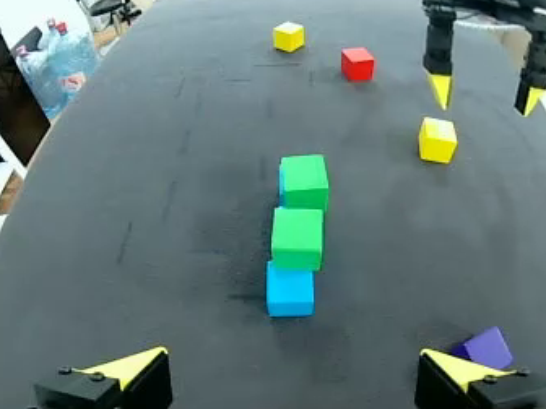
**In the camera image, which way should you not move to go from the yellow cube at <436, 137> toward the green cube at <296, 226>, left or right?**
Right.

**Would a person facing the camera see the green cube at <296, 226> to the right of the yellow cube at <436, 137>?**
Yes.

